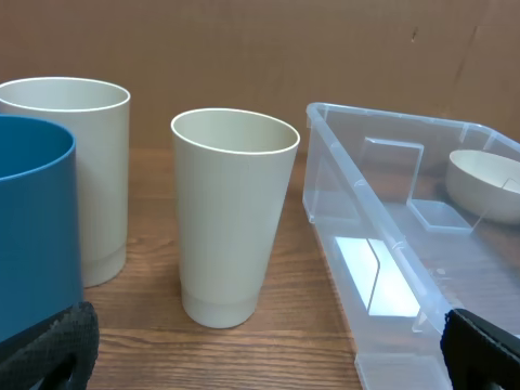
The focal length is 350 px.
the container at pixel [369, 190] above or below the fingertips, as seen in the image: Above
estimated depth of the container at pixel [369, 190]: 11.0 in
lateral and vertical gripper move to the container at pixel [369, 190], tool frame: Right: 3.0 in, down: 1.8 in
